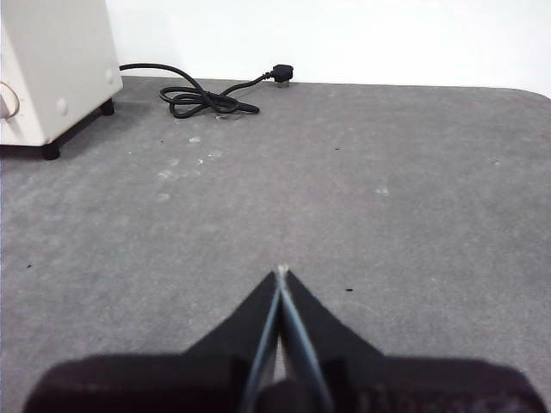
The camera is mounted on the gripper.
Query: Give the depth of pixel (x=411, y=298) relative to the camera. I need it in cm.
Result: Approx. 28.4 cm.
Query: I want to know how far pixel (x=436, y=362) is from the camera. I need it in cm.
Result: Approx. 5.7 cm.
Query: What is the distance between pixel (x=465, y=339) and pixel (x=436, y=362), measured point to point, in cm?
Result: Approx. 23.1 cm.
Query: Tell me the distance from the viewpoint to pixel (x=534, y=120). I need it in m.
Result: Approx. 0.581 m.
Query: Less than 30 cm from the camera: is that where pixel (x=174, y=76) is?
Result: Nope.
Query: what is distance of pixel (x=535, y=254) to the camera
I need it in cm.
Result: Approx. 32.8 cm.
